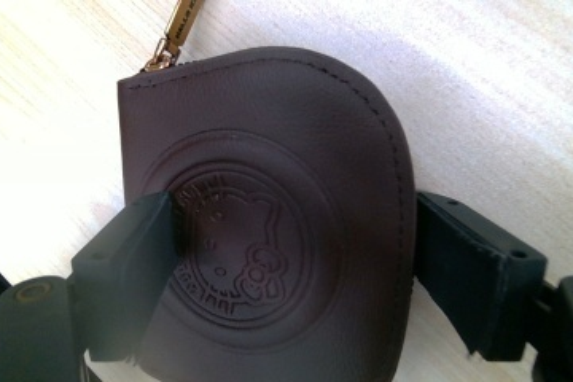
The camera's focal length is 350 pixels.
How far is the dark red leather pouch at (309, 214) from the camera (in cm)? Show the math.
Physical span ≈ 5.9 cm
Opposite edges: (179, 223), (414, 208)
Apparent span = sqrt((414 - 179)^2 + (223 - 208)^2) = 235 px
Distance = focal length * physical span / apparent span = 350 * 5.9 / 235 = 8.8 cm
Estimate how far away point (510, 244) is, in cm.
6.4
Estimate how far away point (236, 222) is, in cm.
9.3
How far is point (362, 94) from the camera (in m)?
0.08
